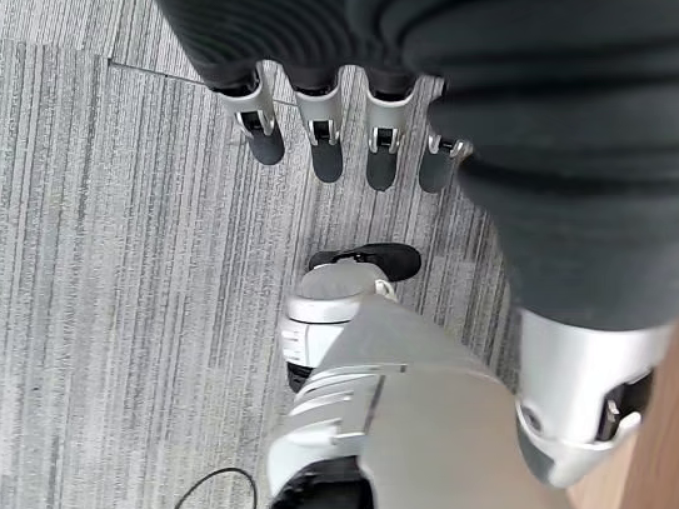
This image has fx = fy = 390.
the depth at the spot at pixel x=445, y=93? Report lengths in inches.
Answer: I'd estimate 2.7 in.
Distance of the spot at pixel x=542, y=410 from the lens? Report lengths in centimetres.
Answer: The spot at pixel x=542, y=410 sits about 8.1 cm away.
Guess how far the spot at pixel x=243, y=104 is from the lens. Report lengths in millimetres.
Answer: I'd say 145 mm.
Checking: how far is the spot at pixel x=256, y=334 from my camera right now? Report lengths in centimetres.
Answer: Roughly 62.0 cm from the viewpoint.
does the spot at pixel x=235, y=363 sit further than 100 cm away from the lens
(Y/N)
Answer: N
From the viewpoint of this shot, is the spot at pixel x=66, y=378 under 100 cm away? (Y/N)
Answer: Y
